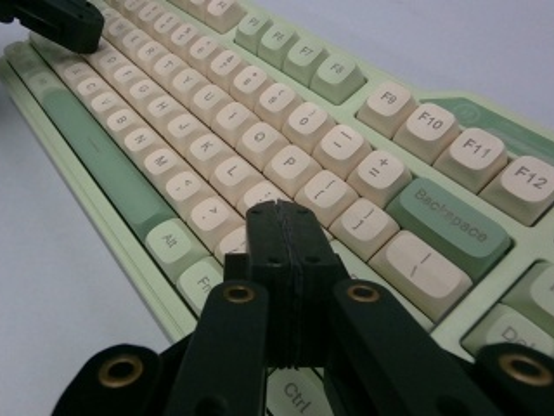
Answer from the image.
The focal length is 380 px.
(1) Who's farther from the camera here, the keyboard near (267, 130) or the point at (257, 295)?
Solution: The keyboard near (267, 130)
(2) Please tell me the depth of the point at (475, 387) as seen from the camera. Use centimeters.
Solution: Approx. 5.0 cm
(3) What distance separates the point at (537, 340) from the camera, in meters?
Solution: Approx. 0.110 m
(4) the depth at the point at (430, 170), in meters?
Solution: Approx. 0.145 m
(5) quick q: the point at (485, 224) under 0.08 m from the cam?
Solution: No
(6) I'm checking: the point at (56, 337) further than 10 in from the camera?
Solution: No
